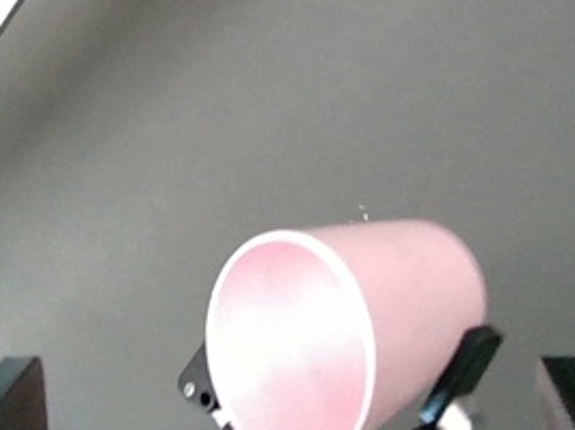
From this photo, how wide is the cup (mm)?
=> 83
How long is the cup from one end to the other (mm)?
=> 118
